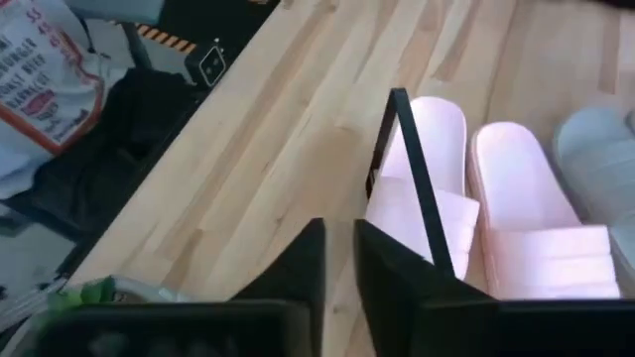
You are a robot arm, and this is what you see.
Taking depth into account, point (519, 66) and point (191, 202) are 51 centimeters apart.
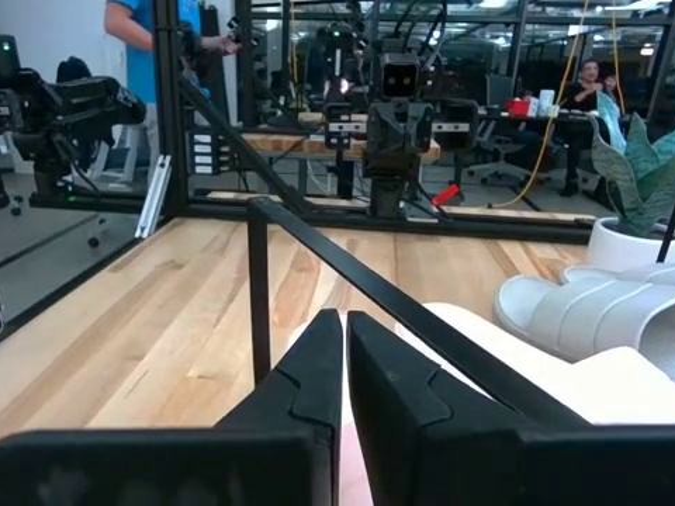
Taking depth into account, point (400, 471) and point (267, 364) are 22 centimeters apart.
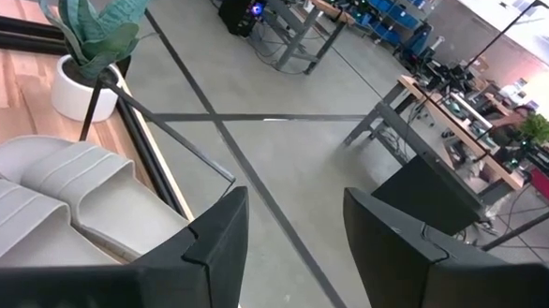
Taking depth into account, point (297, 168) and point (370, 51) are 416 centimeters apart.
